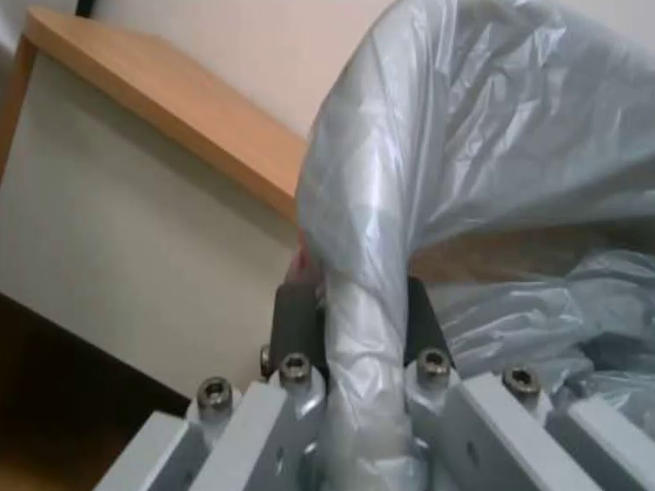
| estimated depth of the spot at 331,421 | 9.7 cm |
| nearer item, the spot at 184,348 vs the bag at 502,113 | The bag at 502,113 |
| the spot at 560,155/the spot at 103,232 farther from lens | The spot at 103,232 |
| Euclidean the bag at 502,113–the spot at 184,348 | 28.8 cm |
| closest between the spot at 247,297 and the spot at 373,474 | The spot at 373,474 |
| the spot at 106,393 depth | 61.6 cm |
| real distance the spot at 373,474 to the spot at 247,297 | 26.7 cm |
